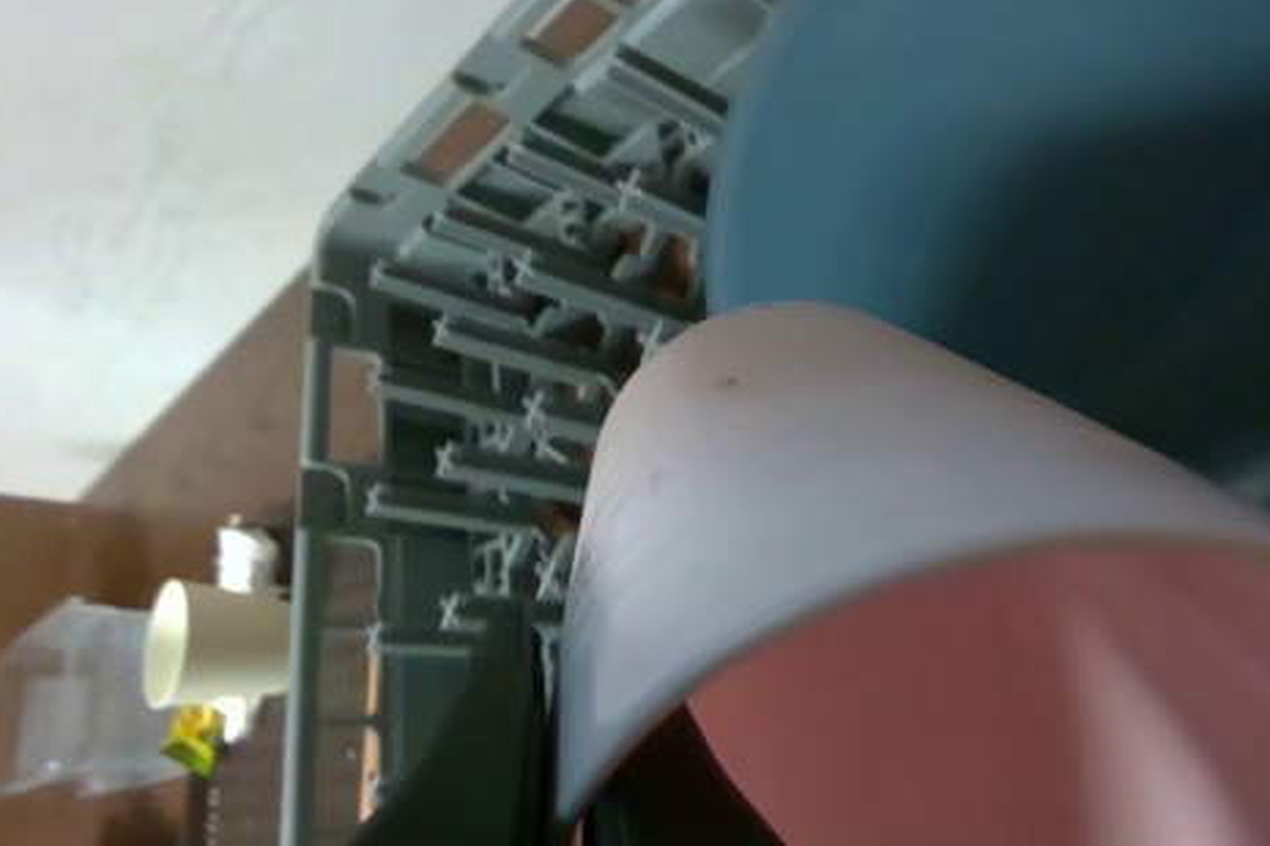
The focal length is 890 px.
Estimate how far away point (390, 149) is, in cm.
41.5
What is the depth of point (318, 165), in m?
0.638
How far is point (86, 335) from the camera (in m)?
0.848
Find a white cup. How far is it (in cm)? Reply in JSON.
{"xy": [214, 631], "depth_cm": 53.6}
